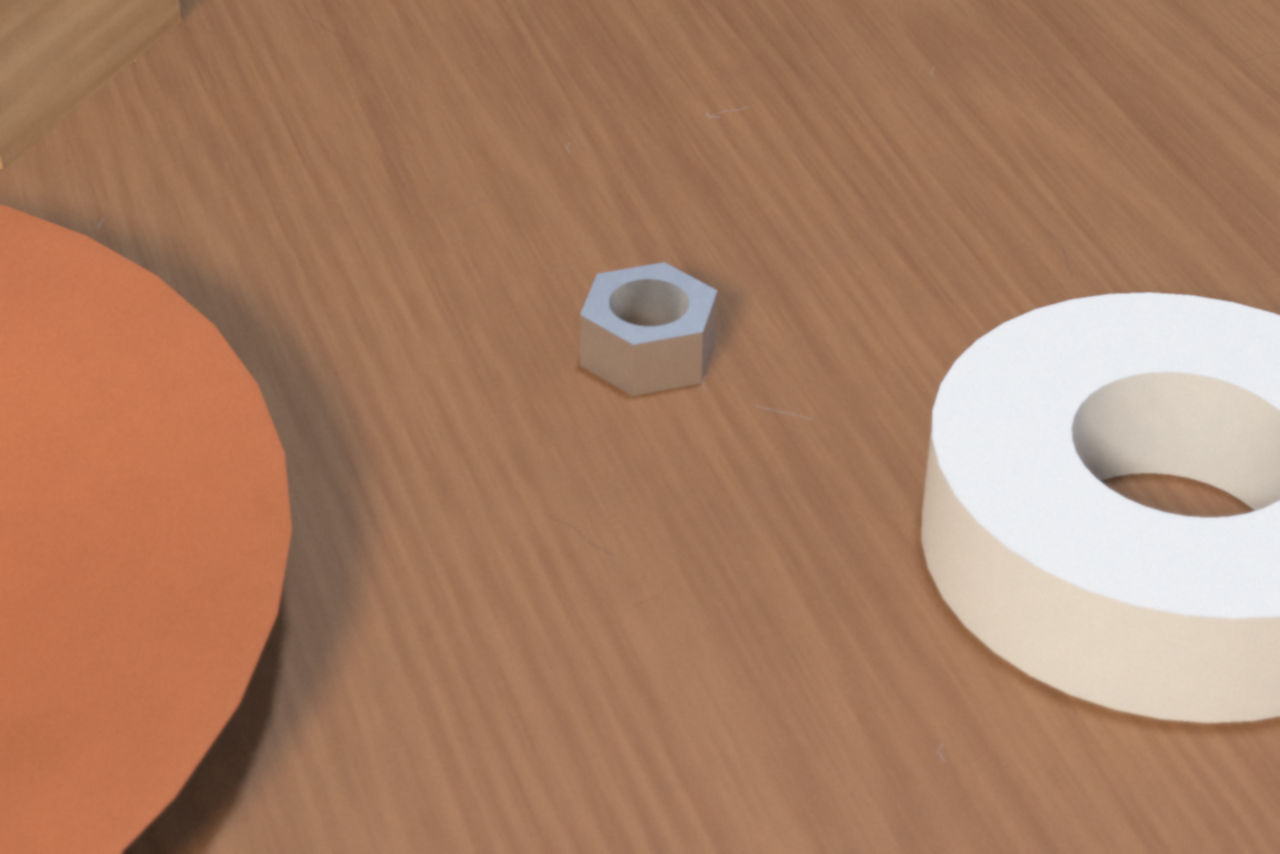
[INFO] dist the nut near (648, 328) to the spot at (975, 505): 68 mm
[INFO] foreground pick, the nut near (648, 328) vs the spot at (1205, 778): the spot at (1205, 778)
[INFO] viewer distance to the spot at (1094, 442): 348 mm
